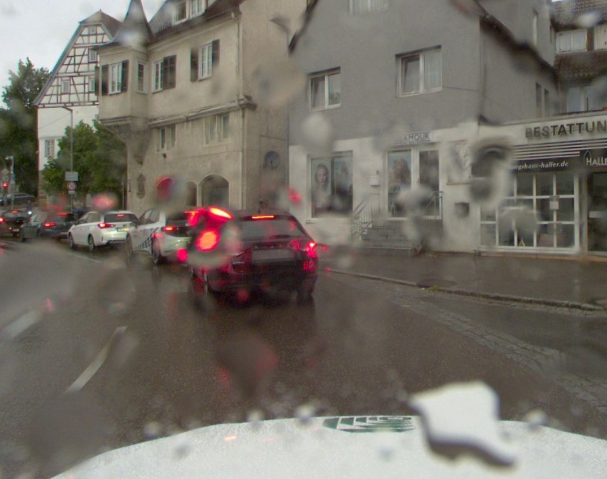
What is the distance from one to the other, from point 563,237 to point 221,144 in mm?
14605

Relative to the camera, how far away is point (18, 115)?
72546mm

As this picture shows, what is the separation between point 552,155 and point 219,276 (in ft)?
34.9

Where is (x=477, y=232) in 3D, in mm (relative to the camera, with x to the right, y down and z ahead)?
(4983, -194, 15062)

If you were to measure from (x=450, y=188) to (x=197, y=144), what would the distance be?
12.8 m

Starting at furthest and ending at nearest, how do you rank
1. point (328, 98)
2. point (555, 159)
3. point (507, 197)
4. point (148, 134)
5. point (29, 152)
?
point (29, 152) > point (148, 134) > point (328, 98) > point (507, 197) > point (555, 159)

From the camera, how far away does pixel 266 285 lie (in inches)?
335

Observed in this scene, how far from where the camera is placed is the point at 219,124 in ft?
77.4

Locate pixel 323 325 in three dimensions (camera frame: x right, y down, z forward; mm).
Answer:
(347, 1281, 8436)

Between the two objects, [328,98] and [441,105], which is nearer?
[441,105]

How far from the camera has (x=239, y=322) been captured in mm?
8310

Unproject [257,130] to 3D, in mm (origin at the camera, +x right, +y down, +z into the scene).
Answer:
(-1791, -4438, 22603)

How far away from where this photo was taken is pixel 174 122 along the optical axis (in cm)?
2577

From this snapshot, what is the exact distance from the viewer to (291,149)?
797 inches

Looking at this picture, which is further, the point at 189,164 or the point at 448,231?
the point at 189,164

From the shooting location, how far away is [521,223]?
14.2 meters

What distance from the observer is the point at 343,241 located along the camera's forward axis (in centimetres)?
1875

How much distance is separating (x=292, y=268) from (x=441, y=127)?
31.1 feet

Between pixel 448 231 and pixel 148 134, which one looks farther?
pixel 148 134

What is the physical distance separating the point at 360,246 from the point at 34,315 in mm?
9395

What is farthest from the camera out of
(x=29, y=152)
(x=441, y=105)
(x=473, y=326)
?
(x=29, y=152)

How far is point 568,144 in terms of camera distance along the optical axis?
46.4 feet

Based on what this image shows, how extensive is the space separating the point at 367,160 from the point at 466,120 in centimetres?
370
